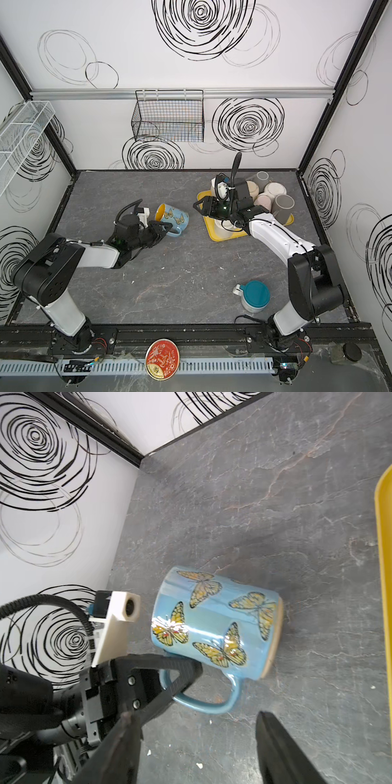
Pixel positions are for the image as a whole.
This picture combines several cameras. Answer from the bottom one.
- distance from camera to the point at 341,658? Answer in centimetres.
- The point at 341,658 sits about 22.1cm away.
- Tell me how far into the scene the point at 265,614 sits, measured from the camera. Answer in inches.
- 7.4in from the camera.
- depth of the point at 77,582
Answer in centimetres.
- Looks like 68.6cm.
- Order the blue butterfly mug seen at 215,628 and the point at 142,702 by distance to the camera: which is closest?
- The blue butterfly mug seen at 215,628 is nearer the lens.
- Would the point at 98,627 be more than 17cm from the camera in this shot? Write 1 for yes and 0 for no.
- 1
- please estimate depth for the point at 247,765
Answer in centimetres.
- The point at 247,765 sits about 26.3cm away.
